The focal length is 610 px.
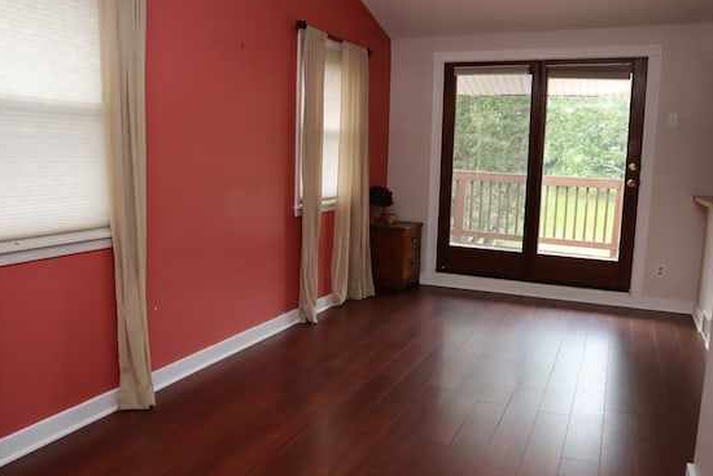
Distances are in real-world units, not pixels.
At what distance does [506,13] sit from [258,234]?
103 inches

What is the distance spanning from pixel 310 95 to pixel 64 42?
1837 millimetres

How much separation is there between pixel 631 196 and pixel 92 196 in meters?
4.00

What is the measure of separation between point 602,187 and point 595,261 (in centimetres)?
61

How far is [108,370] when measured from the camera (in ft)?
8.92

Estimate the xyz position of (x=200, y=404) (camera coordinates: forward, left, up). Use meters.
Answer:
(2.85, 0.73, -0.77)

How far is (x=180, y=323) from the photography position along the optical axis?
3146 millimetres

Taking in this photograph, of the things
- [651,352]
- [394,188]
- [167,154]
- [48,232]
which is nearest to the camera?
[48,232]

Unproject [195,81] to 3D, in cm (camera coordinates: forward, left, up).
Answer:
(306, 82, 80)

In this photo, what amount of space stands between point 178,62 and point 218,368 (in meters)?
1.61

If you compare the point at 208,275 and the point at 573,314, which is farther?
the point at 573,314

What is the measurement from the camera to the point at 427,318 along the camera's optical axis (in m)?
4.41

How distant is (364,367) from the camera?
3.38m

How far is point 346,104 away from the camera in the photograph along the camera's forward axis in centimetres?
449

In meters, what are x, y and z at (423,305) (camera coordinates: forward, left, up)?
(4.78, -0.52, -0.53)

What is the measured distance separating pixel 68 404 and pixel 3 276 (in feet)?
2.12

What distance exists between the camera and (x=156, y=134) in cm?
285

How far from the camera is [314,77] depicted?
3996 millimetres

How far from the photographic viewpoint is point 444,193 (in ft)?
17.9

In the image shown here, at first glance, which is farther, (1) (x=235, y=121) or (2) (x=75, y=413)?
(1) (x=235, y=121)

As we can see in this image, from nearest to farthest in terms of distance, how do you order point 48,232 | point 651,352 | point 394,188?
point 48,232 < point 651,352 < point 394,188

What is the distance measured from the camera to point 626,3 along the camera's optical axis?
431cm

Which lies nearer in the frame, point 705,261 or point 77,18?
point 77,18
